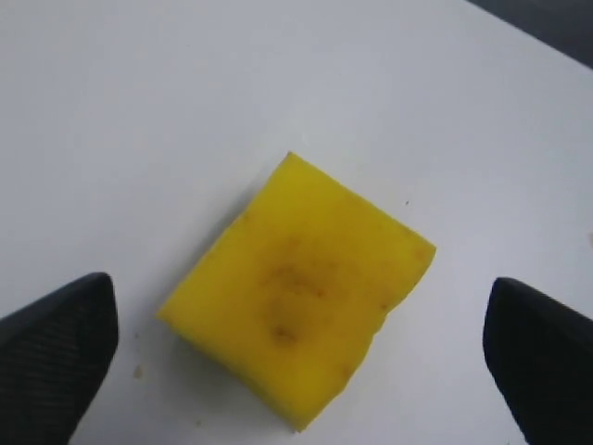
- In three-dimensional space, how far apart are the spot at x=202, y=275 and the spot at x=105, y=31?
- It comes to 24.1cm.
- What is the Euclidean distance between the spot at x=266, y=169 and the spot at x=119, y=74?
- Around 14.0cm.
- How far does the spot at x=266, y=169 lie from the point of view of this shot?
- I'd say 34.5cm.
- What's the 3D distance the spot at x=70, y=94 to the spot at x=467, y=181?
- They're about 31.2cm apart.
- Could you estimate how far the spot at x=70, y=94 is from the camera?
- The camera is 35.4cm from the spot at x=70, y=94.
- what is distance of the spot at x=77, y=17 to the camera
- 37.8cm or so.
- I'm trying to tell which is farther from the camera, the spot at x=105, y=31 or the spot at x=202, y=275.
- The more distant is the spot at x=105, y=31.
